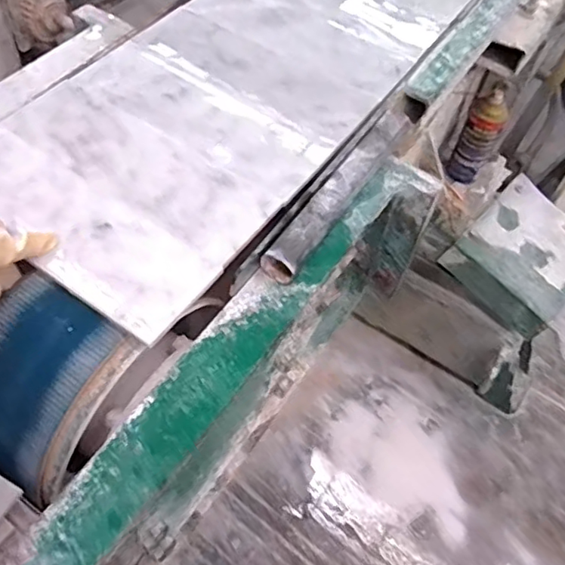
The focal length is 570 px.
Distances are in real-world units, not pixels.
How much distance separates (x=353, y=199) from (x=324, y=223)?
5.5 centimetres

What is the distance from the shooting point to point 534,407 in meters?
1.32

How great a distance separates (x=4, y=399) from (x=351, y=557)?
0.83m

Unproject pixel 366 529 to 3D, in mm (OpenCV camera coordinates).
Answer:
(166, 486, 1136)

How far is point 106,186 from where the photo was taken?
0.57 m

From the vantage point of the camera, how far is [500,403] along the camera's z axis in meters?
1.24

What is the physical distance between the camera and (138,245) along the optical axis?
1.786ft

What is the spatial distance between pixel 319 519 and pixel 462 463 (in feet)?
1.07

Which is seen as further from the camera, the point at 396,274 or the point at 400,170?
the point at 396,274

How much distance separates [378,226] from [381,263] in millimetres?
77

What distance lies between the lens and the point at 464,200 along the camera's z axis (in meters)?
1.09

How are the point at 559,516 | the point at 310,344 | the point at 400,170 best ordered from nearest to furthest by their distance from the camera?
the point at 400,170
the point at 310,344
the point at 559,516

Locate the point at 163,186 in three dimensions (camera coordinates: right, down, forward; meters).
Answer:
(-0.121, -0.098, 0.579)

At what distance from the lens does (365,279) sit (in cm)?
80.1

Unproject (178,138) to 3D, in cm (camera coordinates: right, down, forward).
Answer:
(-11.3, -15.7, 62.0)

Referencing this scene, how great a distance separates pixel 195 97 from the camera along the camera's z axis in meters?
0.66

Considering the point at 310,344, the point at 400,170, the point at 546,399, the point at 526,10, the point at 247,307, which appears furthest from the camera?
the point at 546,399

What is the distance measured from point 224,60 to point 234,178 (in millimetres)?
201

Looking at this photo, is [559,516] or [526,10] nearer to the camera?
[526,10]

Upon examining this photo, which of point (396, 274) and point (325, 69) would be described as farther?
point (396, 274)

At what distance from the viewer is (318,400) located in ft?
4.24

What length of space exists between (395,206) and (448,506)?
0.76 metres

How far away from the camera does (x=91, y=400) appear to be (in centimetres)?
48.5
